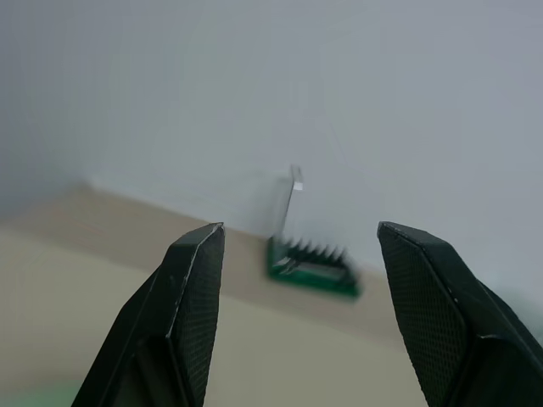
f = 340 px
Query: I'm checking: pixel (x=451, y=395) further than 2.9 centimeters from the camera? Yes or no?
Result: yes
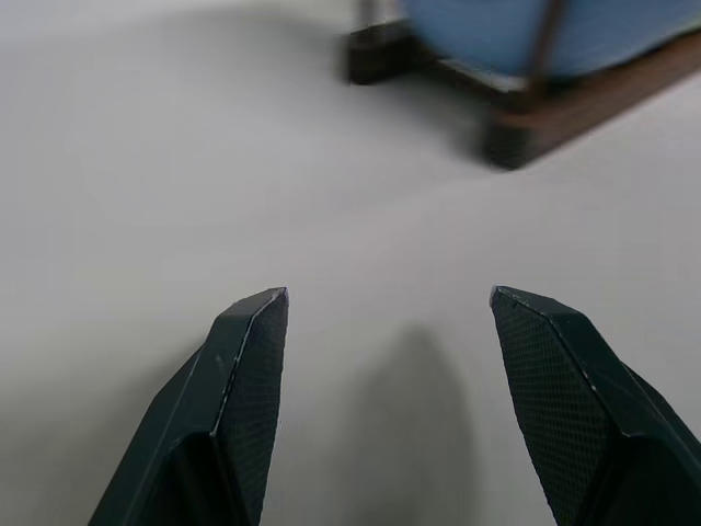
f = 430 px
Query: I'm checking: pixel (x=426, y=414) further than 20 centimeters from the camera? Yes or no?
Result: no
